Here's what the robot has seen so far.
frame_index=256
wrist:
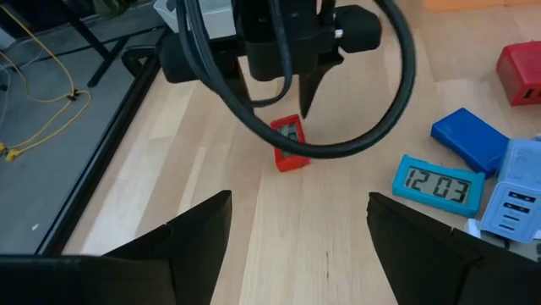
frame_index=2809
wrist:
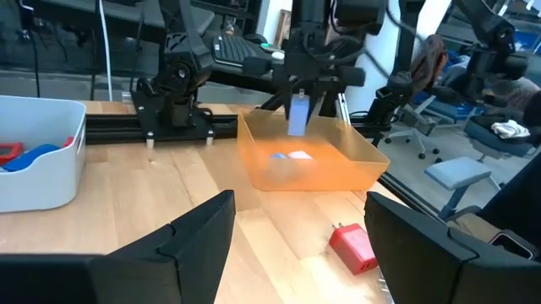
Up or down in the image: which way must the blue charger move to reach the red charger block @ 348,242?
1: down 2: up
1
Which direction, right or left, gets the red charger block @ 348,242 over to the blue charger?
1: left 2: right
1
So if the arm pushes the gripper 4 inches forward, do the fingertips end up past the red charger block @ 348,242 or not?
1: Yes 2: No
2
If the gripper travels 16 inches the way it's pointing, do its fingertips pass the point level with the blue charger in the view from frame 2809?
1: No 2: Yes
2
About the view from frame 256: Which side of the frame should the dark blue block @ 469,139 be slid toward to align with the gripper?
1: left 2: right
1
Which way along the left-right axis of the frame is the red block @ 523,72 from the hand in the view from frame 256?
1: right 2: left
1
